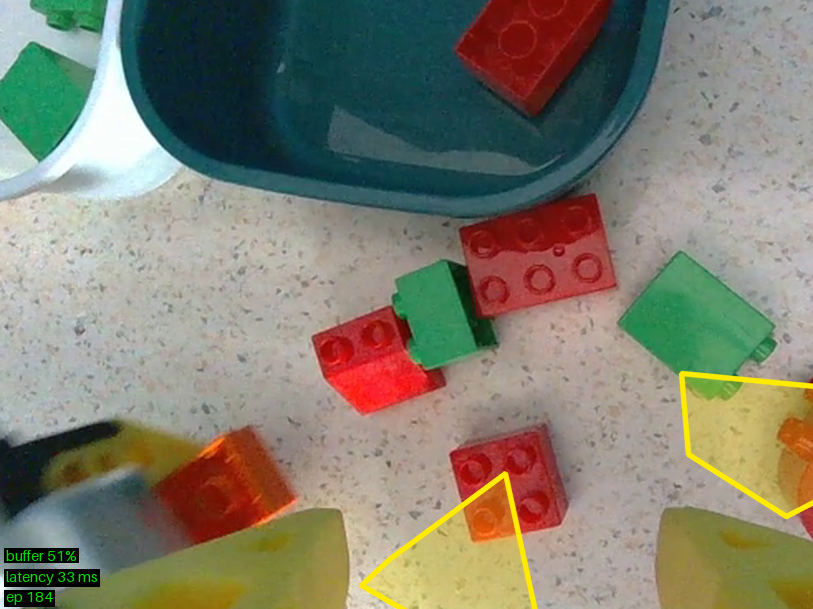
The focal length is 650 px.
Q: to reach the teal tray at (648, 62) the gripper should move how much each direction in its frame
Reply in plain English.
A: In the end effector's own frame, reaching the teal tray at (648, 62) takes a move of 1.5 in right, 2.1 in up and 4.1 in forward.
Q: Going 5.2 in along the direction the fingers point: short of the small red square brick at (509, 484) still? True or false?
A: False.
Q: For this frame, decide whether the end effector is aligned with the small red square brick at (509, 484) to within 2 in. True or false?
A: False.
